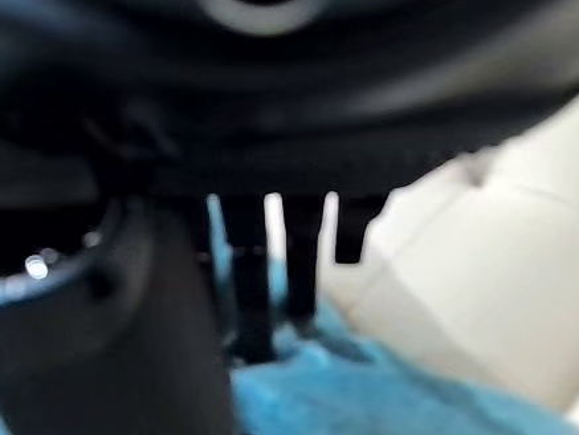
The range from the camera to the surface at 16,65 is 5.3 cm.
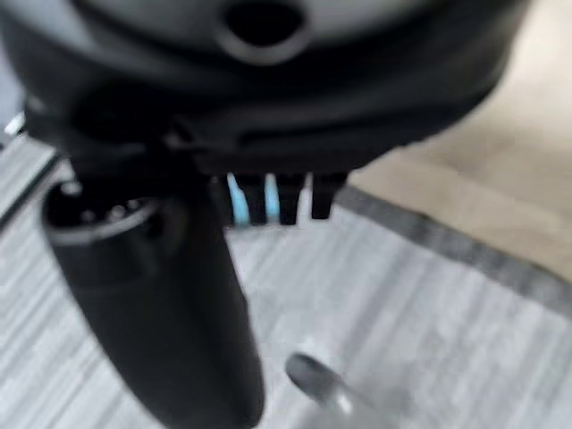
The range from the camera to the surface at 308,317 is 55.8 cm.
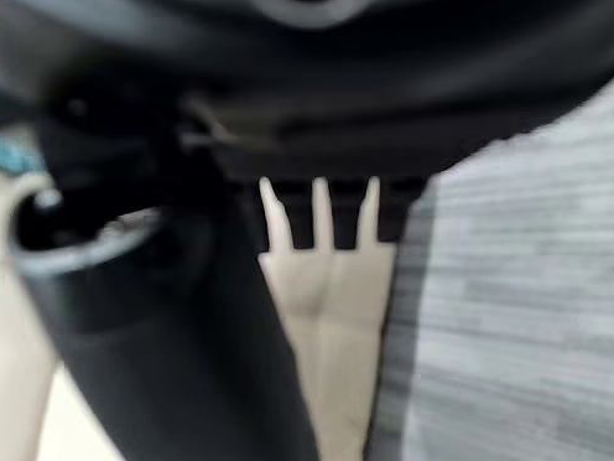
The range from the camera to the surface at 136,224 is 6.5 cm.
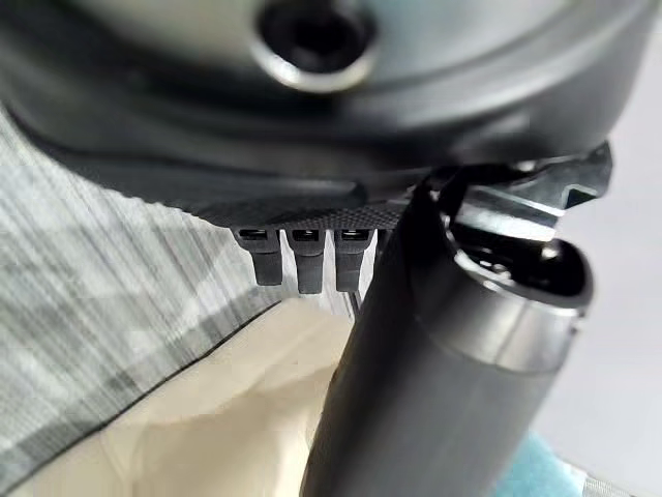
The range from the camera to the surface at 442,368 is 6.9 cm.
